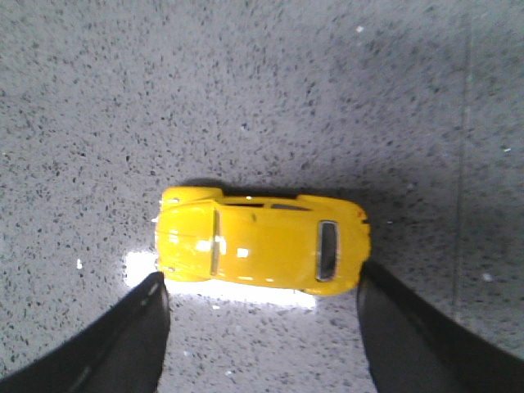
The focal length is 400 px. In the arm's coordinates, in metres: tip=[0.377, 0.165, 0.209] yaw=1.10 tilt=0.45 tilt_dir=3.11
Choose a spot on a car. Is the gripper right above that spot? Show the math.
Car: at (306, 243)
Going straight down, the gripper lands at: (295, 267)
Gap right in the picture ≈ 0.005 m
Gap up in the picture ≈ 0.010 m
Picture right, in the arm's axes = (cos(yaw), sin(yaw)) = (cos(1.10), sin(1.10)) = (0.454, 0.891)
Picture up, in the arm's axes = (-sin(yaw), cos(yaw)) = (-0.891, 0.454)
Move = gap right × picture right + gap up × picture up = 0.005 × (0.454, 0.891) + 0.010 × (-0.891, 0.454) = (-0.007, 0.009) m
New position = tip + move = (0.377, 0.165) + (-0.007, 0.009) = (0.370, 0.174) m
Length of the move = √((-0.007)² + 0.009²) = 0.011 m
Lined up (within 0.02 m)? 0.011 < 0.02, so yes
